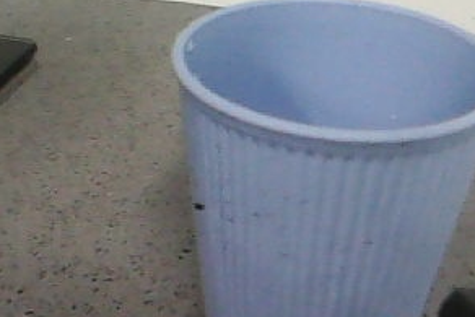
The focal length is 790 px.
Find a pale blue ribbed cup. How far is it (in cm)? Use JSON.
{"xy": [339, 116], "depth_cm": 25.0}
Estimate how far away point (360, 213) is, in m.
0.186
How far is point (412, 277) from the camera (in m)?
0.202
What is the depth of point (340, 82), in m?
0.245
